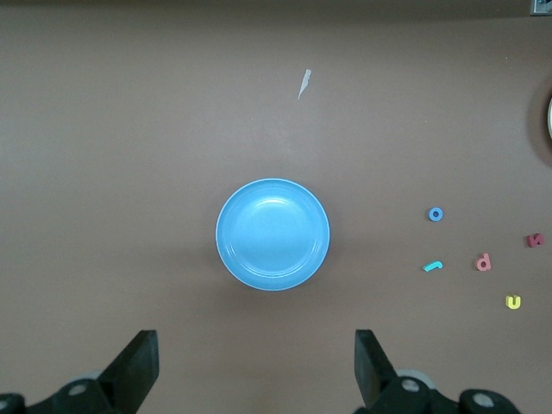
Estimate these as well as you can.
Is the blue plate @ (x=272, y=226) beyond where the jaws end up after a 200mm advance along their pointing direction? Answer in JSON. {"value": true}
